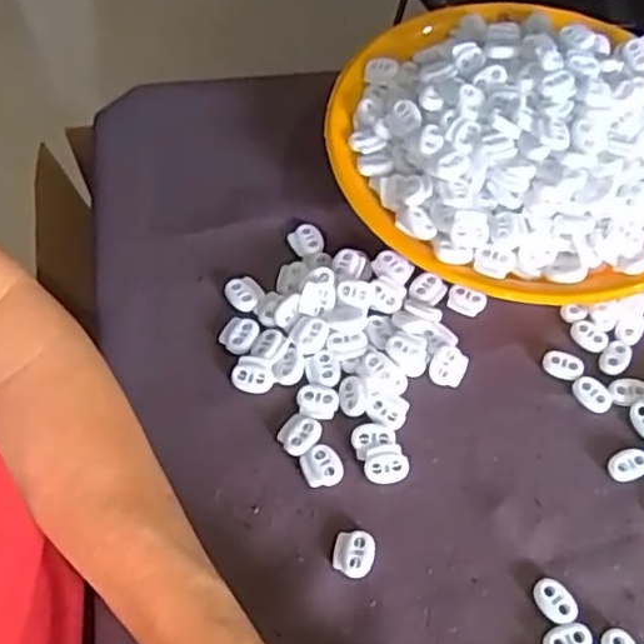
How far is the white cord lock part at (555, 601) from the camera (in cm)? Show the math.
Edges: (539, 579), (571, 623)
Physical size ≈ 2.5 cm
Apparent size = sqrt((571 - 539)^2 + (623 - 579)^2) = 54 px
Focal length ≈ 710 px
Depth = focal length * physical size / apparent size = 710 * 2.5 / 54 = 32.9 cm
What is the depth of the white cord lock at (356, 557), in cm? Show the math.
Edges: (356, 529), (356, 579)
Physical size ≈ 2.4 cm
Apparent size = 579 - 529 = 50 px
Depth = focal length * physical size / apparent size = 710 * 2.4 / 50 = 34.1 cm
